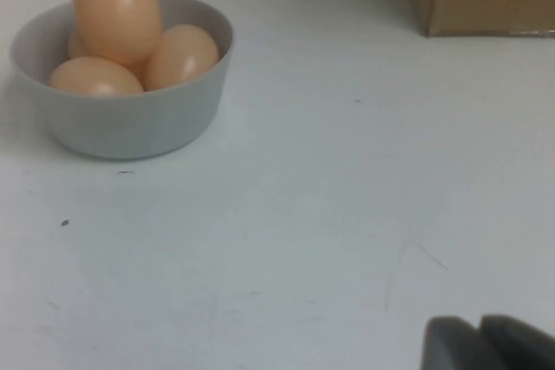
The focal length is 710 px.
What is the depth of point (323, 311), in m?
0.287
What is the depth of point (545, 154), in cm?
35.5
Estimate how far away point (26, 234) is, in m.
0.336
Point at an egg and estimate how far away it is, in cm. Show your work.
Pixel: (119, 15)
Endpoints: (77, 19), (159, 5)
Size in pixels = √((159 − 77)² + (19 − 5)²) = 83 px
Actual size ≈ 4.4 cm
Distance = focal length × actual size / size in pixels = 710 × 4.4 / 83 = 37.6 cm
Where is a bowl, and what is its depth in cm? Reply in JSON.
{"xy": [153, 123], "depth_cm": 35.4}
